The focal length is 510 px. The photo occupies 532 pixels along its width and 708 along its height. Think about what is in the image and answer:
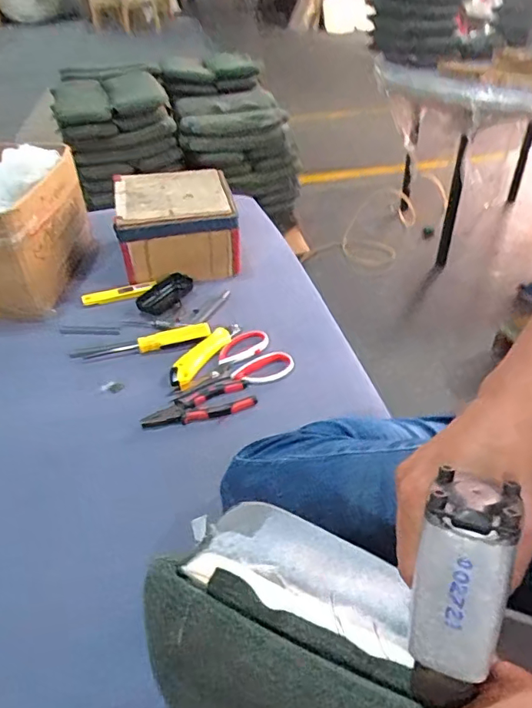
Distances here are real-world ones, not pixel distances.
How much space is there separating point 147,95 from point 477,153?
1.518 metres

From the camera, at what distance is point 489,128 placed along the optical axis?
2.014 m

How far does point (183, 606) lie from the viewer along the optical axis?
0.338m

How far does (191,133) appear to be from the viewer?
2.124 m

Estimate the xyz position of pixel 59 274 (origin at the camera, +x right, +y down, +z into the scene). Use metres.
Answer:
(-0.362, -0.140, 0.903)

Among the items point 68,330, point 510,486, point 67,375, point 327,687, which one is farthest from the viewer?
point 68,330

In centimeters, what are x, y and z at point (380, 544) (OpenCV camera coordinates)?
(9.8, 16.2, 43.7)

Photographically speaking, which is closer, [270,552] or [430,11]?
[270,552]

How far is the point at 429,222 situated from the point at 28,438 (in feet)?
7.966

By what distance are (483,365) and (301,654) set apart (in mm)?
1852

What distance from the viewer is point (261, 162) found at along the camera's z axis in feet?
7.419

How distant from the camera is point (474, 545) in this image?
23.2 centimetres

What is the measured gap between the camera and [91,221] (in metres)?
1.061

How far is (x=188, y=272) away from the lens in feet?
3.224

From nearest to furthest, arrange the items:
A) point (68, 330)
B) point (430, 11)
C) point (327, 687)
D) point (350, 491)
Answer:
1. point (327, 687)
2. point (350, 491)
3. point (68, 330)
4. point (430, 11)

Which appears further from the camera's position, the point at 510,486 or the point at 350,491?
the point at 350,491

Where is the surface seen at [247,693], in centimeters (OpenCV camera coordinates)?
(-1.1, 21.4, 32.4)

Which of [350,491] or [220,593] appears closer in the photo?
[220,593]

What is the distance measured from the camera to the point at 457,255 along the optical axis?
247.4cm

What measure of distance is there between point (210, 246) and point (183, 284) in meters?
0.087

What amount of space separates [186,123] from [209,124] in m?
0.115

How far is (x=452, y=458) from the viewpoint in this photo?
0.290 m

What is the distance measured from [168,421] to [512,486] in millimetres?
507
